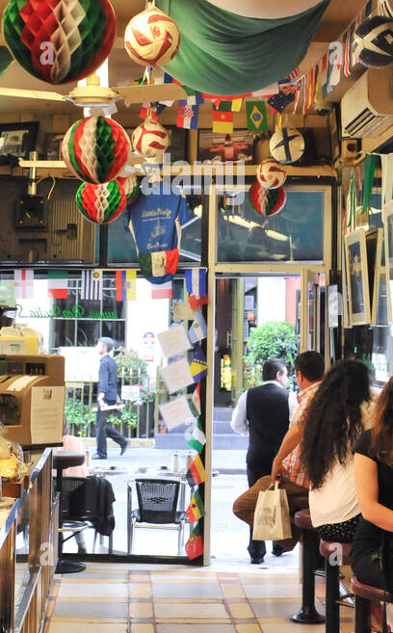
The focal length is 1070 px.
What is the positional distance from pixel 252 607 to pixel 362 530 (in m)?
2.88

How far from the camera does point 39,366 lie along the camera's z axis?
5.98 meters

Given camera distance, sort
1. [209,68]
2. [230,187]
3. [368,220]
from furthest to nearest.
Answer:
[230,187]
[368,220]
[209,68]

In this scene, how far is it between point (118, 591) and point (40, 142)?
3.71 meters

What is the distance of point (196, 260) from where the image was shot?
354 inches

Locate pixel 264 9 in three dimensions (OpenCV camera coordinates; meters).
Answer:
(0.24, -1.08, 3.69)

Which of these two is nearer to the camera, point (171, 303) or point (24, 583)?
point (24, 583)

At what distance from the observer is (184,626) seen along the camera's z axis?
687 centimetres

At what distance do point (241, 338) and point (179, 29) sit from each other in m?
4.99

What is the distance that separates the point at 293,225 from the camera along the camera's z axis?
9.13 meters

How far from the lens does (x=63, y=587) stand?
801cm

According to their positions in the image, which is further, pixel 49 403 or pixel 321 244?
pixel 321 244

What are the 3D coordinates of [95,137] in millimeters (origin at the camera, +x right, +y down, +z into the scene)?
(-423, -752, 4458)

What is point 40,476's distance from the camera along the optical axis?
558 cm

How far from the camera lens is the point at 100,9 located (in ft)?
9.44

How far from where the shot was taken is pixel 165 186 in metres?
8.98

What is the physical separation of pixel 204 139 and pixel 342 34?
3.36 meters

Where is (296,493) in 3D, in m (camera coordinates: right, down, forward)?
(0.60, 1.07, 6.63)

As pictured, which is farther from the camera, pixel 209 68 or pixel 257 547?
pixel 257 547

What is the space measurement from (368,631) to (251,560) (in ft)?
12.6

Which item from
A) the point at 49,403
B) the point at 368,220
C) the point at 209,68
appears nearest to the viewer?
the point at 209,68

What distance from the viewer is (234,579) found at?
27.2ft

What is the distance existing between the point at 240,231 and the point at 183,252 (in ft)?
1.73
